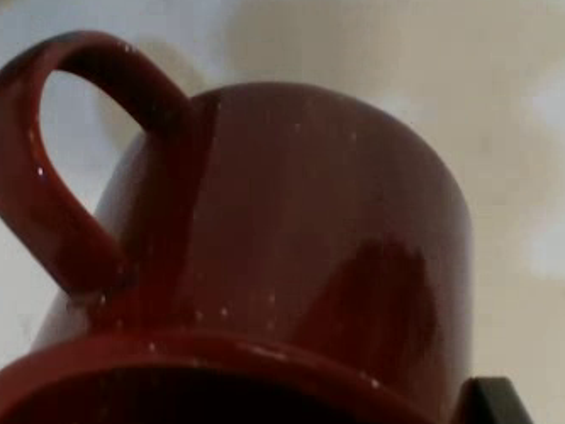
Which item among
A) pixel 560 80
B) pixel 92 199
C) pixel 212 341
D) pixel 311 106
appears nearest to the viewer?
pixel 212 341

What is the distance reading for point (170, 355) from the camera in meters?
0.131

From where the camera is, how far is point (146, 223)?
161mm

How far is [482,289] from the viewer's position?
33.0 cm

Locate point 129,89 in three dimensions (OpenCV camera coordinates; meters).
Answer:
(-0.028, -0.022, 0.189)

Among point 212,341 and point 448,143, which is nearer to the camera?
point 212,341

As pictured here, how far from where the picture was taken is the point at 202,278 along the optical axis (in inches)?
5.66

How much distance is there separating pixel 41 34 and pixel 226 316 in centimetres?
21.5

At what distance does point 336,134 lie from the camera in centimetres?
18.7

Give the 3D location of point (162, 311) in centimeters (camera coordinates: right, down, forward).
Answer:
(-1.6, 1.3, 13.7)

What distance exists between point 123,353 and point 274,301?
2.2 cm

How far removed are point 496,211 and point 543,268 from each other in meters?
0.024

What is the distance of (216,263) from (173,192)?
2.5 centimetres

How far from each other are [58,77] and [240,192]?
182 millimetres

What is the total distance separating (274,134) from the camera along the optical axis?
183 mm

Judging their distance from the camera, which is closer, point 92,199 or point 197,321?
point 197,321

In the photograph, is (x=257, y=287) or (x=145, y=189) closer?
(x=257, y=287)

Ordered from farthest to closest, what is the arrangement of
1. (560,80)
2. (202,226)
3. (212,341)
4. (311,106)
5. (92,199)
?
1. (92,199)
2. (560,80)
3. (311,106)
4. (202,226)
5. (212,341)

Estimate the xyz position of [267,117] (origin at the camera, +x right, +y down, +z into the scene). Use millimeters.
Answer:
(-3, -17, 189)

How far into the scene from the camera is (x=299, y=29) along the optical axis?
31.6 centimetres

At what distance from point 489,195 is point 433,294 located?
0.161m

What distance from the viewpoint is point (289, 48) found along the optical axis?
0.318 metres

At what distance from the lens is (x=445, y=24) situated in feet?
1.017
